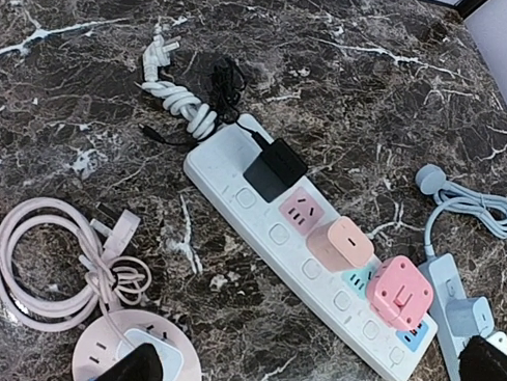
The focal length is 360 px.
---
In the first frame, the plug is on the right.
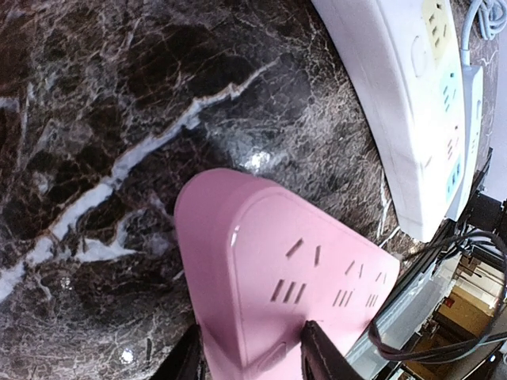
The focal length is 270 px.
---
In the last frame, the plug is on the right.
